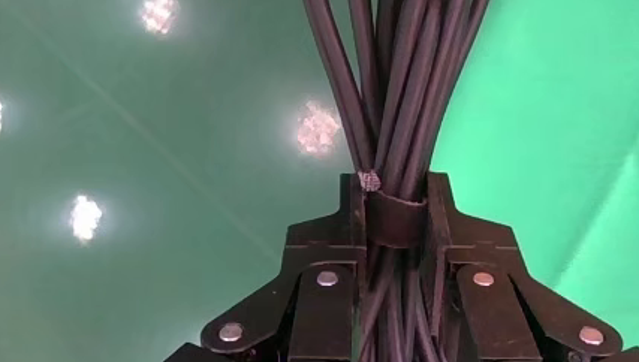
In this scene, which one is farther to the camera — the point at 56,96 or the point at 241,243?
the point at 56,96

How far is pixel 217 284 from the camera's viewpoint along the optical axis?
545 mm

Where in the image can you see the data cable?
(398, 44)

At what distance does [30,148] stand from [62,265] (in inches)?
5.24

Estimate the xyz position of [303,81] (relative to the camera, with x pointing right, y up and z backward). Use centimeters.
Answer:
(-1.1, 7.3, -47.8)

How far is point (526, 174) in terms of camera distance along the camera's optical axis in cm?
38.6

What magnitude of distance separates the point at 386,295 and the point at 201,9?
1.434ft

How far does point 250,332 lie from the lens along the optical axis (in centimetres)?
11.1

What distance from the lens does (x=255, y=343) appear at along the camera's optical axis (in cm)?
10.8

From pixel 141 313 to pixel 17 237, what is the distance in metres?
0.227

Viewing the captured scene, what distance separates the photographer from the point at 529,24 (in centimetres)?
38.4

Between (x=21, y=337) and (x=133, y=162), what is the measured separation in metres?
0.293

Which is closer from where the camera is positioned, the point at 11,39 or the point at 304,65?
the point at 304,65

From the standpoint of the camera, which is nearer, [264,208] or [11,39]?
[264,208]

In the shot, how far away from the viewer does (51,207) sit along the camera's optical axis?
697 millimetres

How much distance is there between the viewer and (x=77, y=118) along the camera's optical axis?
2.171 feet

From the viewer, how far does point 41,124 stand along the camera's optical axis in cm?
70.3

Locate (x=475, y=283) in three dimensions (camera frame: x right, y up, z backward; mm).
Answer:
(29, -19, -119)
